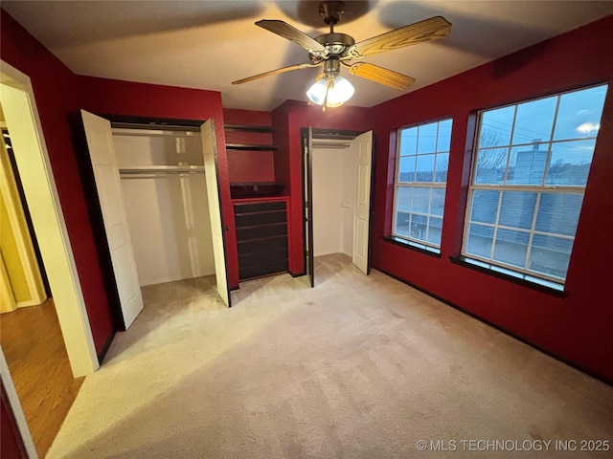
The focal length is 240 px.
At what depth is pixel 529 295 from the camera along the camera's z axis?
2.06 meters

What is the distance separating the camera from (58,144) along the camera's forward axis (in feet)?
5.83

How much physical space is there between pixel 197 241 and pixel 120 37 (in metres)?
2.45

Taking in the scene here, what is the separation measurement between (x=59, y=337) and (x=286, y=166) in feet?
9.83

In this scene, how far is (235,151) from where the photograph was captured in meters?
3.46

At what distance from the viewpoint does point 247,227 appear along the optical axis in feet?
10.8

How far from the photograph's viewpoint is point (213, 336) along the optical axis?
2305 mm

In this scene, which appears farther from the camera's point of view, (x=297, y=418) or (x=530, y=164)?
(x=530, y=164)

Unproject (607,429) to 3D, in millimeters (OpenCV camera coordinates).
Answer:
(1741, 1160, 1408)

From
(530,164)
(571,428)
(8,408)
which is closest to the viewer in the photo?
(8,408)

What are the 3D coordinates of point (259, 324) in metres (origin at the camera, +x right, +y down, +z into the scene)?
(-0.48, 0.96, 2.46)

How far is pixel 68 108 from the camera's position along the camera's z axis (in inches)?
77.3

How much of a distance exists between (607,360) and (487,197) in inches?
57.3

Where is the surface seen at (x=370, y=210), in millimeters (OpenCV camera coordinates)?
(886, -260, 3387)

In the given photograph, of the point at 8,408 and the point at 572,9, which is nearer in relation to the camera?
the point at 8,408

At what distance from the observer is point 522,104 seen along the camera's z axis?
2088mm

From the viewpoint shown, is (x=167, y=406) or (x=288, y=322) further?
(x=288, y=322)

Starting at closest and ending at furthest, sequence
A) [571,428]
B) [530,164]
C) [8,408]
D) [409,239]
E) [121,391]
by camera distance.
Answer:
[8,408]
[571,428]
[121,391]
[530,164]
[409,239]

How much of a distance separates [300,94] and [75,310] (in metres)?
2.89

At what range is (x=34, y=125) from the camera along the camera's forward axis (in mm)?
1505

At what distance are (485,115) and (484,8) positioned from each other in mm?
1159

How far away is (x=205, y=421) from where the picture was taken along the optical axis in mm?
1508

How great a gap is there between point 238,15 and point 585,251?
282 centimetres
